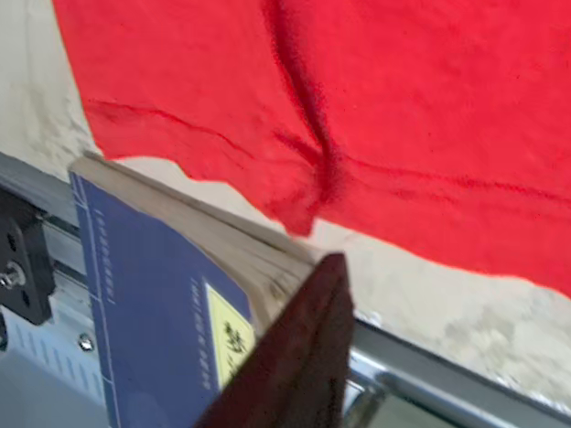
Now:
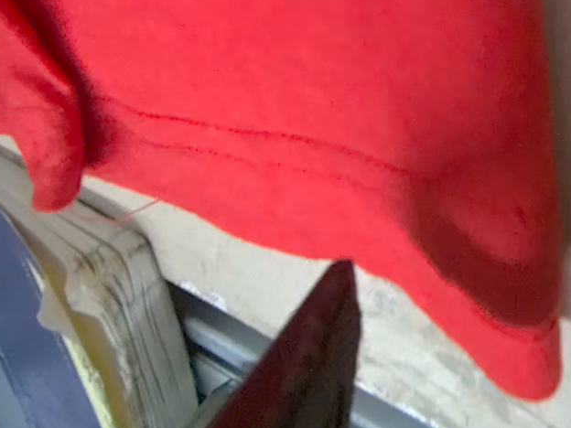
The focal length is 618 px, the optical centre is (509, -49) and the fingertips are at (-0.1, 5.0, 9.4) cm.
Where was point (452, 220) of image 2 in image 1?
out of view
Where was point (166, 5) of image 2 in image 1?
[420, 95]
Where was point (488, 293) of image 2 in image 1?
out of view
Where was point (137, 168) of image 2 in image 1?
[351, 209]
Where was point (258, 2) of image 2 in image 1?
[501, 97]
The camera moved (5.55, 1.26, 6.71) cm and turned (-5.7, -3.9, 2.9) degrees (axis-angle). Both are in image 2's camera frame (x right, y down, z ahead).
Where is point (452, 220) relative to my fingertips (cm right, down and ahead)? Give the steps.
In image 1: out of view, so can't triangulate
Estimated depth ≈ 10.5 cm
Right of the camera ≈ -1.0 cm
Down from the camera ≈ 4.3 cm
From the fingertips = (right, down, depth) − fingertips = (-1.0, 4.3, 10.5) − (-0.1, 5.0, 9.4) = (-0.9, -0.7, 1.1) cm
Between the fingers? maybe
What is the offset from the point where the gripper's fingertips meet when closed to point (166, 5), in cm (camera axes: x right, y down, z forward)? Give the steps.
In image 1: (420, 95)
Lens distortion: small
Corrected for the turn = (420, 95) rotated by (5.7, 3.9, -2.9) degrees = (469, 34)
Disparity in x = 469 − 166 = 303 px
Pixels from centre = 469 − 509 = -40 px
Depth = (focal length × move right − pixels from centre × move ahead) ÷ disparity = (618 × 5.55 − (-40) × 6.71) ÷ 303 = (3429.9 − (-268.4)) ÷ 303 = 3698.3 ÷ 303 = 12.2 cm
Right of the camera = (x − centre x) × depth ÷ focal length = (166 − 509) × 12.2 ÷ 618 = -6.8 cm
Down from the camera = (y − centre y) × depth ÷ focal length = (5 − (-49)) × 12.2 ÷ 618 = 1.1 cm
From the fingertips = (right, down, depth) − fingertips = (-6.8, 1.1, 12.2) − (-0.1, 5.0, 9.4) = (-6.7, -3.9, 2.8) cm
Between the fingers? no
